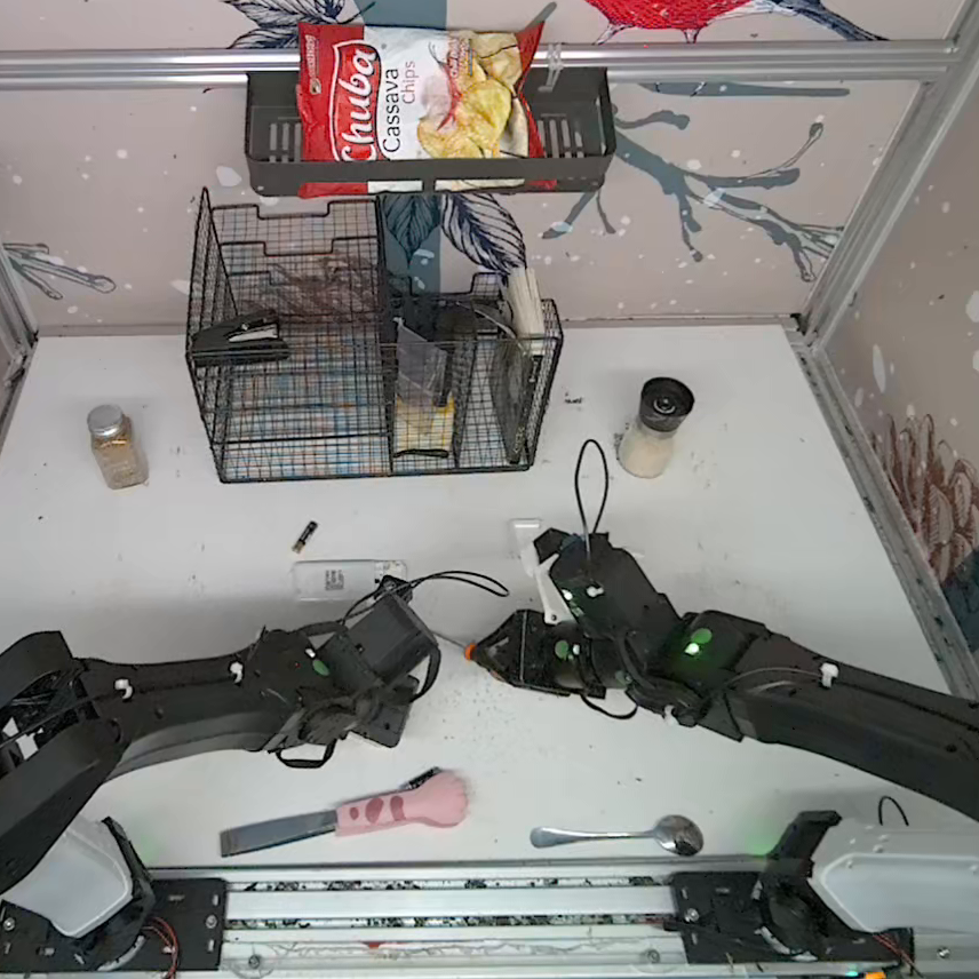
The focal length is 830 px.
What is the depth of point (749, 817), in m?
0.812
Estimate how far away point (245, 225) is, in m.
1.068
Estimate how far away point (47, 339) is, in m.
1.254
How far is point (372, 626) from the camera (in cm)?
69.1
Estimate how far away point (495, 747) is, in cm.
85.2
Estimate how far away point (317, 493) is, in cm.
106.1
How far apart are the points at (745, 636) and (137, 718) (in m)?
0.432
